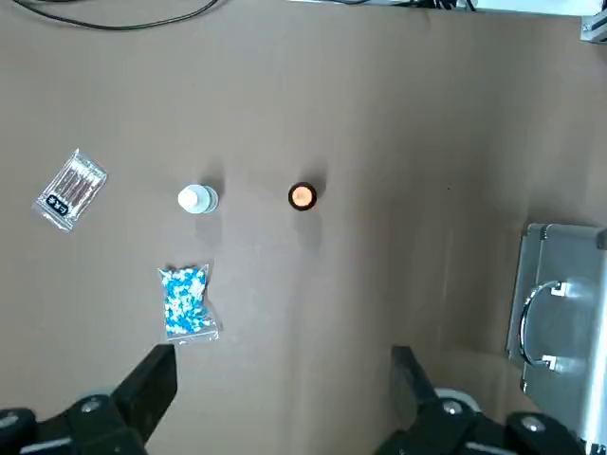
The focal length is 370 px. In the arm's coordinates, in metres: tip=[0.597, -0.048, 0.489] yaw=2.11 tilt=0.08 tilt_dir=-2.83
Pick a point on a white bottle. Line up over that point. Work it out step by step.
White bottle: at (196, 199)
Going straight down, the gripper lands at: (300, 247)
Offset right in the image ≈ -0.153 m
Offset up in the image ≈ 0.081 m
Image right, in the arm's axes = (cos(yaw), sin(yaw)) = (cos(2.11), sin(2.11)) = (-0.513, 0.858)
Image up, in the arm's axes = (-sin(yaw), cos(yaw)) = (-0.858, -0.513)
Move = offset right * image right + offset up * image up = -0.153 * (-0.513, 0.858) + 0.081 * (-0.858, -0.513) = (0.009, -0.173) m
New position = tip + move = (0.597, -0.048) + (0.009, -0.173) = (0.606, -0.221) m
Length of the move = sqrt(0.009^2 + (-0.173)^2) = 0.173 m
Lined up before moving (within 0.02 m)? 0.173 >= 0.02, so no
